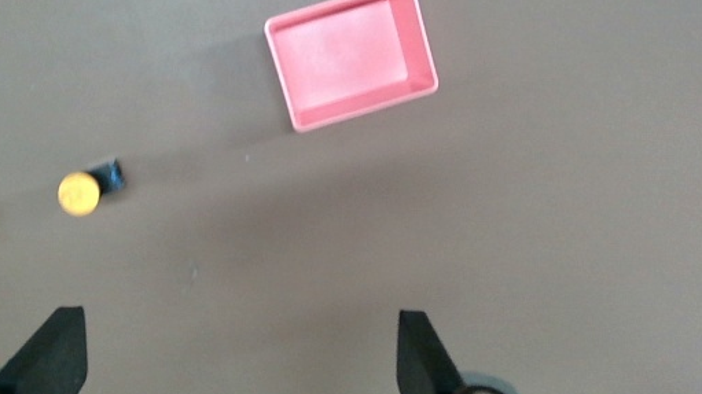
Compute the x-y correction (end-effector frame, no approach) needed to point the gripper at the pink bin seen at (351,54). (in m) No need to be exact. Answer in JSON. Positive means right and down.

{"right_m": 0.09, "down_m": -0.09}

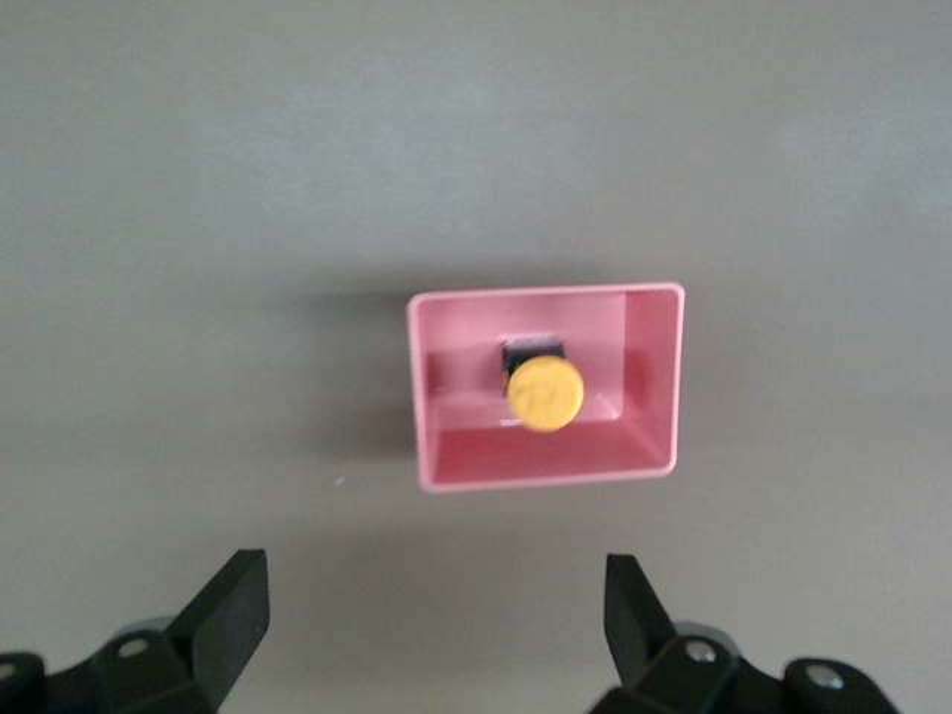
Compute the x-y correction (end-effector frame, no approach) needed to point the gripper at the yellow button. (in m) No need to be exact. Answer in JSON. Count right and down as positive.

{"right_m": 0.05, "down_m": -0.03}

